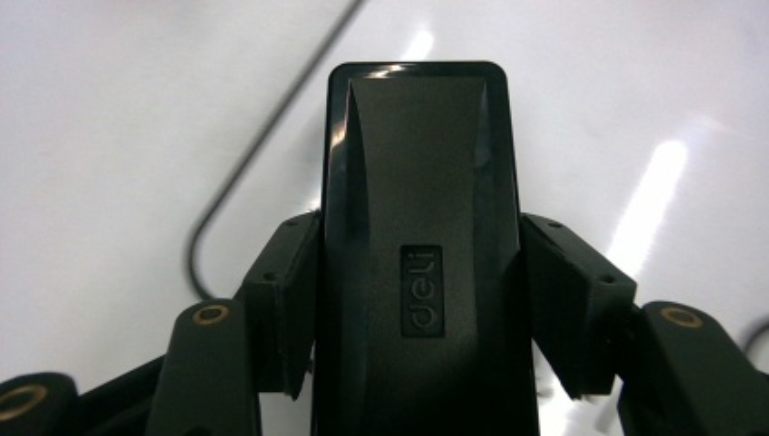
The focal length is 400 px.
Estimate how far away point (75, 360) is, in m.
0.126
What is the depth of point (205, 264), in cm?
12.9
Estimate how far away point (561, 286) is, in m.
0.072
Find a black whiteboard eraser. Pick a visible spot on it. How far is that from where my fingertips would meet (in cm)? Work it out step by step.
Where the fingertips would meet: pixel (418, 244), depth ≈ 11.4 cm
Black whiteboard eraser: pixel (421, 246), depth ≈ 8.2 cm
Forward = object depth − fingertip depth = 8.2 − 11.4 = -3.2 cm
Right of the fingertips ≈ -0.2 cm
Down from the fingertips ≈ -0.2 cm
Total distance = √(forward² + right² + down²) = √((-3.2)² + (-0.2)² + (-0.2)²) = 3.2 cm
